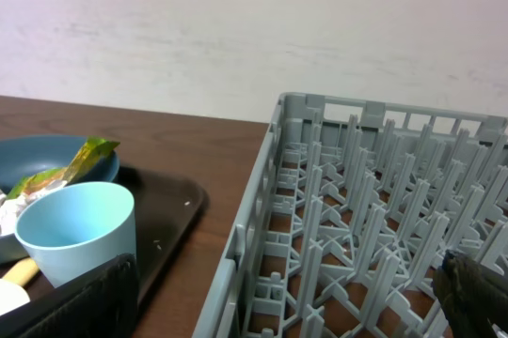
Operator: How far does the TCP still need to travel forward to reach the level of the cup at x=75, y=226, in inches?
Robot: approximately 5.5 inches
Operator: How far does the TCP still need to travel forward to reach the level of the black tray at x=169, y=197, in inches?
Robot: approximately 10.4 inches
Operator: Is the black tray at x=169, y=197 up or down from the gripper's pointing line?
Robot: down
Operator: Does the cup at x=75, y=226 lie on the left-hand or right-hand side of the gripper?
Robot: left
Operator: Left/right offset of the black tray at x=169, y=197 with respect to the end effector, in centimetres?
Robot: 14.6 centimetres left
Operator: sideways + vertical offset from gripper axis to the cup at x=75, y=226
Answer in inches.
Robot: 6.9 inches left / 3.2 inches down
